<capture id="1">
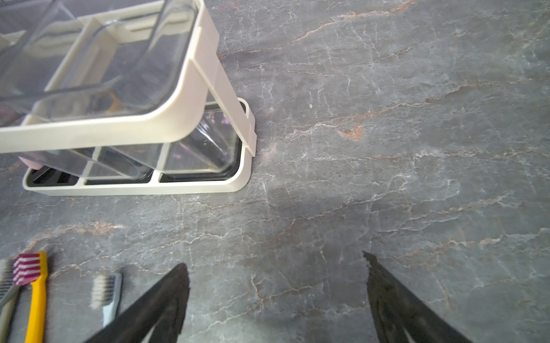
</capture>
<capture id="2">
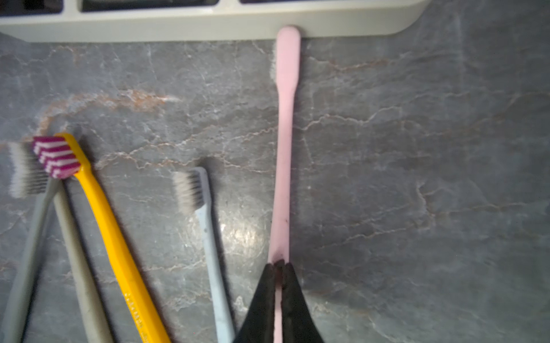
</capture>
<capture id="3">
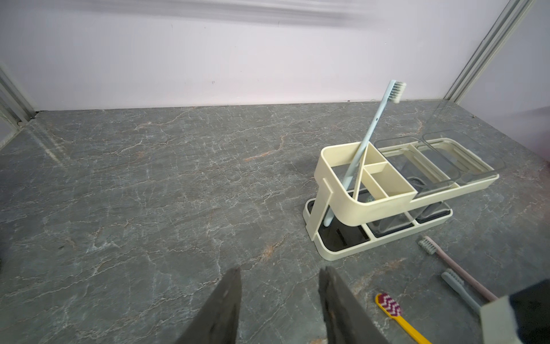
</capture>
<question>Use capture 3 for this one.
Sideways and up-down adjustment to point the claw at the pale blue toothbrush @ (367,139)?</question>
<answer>Right 107 mm / up 14 mm</answer>
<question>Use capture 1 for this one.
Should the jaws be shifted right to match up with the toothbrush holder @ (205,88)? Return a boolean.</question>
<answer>False</answer>
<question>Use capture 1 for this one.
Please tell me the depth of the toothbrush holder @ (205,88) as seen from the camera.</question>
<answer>99 mm</answer>
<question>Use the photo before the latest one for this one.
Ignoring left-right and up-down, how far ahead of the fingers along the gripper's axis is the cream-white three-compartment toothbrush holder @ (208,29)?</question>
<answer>39 mm</answer>
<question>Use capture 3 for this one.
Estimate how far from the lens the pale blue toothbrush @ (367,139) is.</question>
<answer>229 mm</answer>
